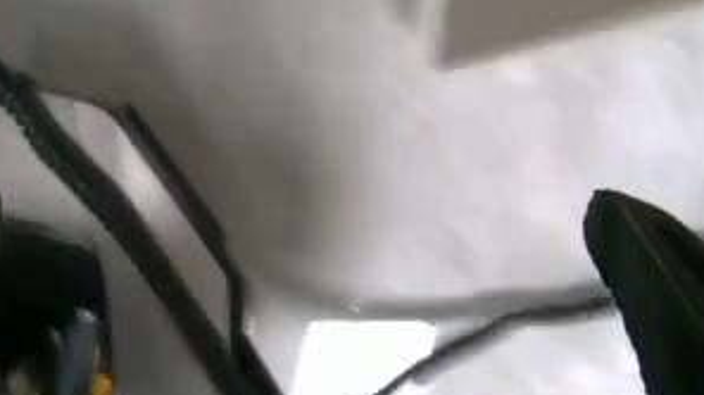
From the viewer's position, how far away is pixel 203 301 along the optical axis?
54.7cm

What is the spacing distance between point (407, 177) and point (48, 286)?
1.275ft

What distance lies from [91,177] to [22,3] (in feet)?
1.05

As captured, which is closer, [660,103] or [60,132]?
[60,132]

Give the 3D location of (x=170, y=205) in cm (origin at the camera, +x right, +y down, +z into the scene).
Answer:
(-13.0, 0.6, 53.9)

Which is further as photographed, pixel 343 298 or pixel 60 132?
pixel 343 298

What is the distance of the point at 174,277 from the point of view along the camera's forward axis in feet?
1.75

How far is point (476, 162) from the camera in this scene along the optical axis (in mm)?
785

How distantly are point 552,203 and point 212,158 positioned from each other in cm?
33.7

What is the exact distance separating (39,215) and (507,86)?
18.43 inches

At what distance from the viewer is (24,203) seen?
496mm

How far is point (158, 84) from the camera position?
74.7cm

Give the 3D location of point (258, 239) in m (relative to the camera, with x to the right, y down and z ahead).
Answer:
(-0.097, 0.042, 0.776)

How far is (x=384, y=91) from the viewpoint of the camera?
0.77 metres

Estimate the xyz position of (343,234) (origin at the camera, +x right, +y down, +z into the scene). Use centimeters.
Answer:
(-1.1, 3.7, 78.4)

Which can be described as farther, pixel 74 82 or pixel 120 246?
pixel 74 82

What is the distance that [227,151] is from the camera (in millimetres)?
762

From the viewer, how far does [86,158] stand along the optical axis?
0.50 meters

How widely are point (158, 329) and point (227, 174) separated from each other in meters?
0.26

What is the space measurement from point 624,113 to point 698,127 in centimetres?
7.2

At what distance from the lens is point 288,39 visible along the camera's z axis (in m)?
0.76
